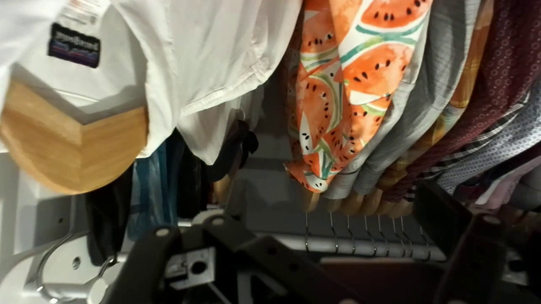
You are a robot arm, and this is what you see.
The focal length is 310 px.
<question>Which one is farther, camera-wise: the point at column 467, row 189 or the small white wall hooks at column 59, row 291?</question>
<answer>point at column 467, row 189</answer>
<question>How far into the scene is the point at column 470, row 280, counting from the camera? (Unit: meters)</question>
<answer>0.077</answer>
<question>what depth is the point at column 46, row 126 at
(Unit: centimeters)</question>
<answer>19.9</answer>
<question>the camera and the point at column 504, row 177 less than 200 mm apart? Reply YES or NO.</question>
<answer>NO.</answer>
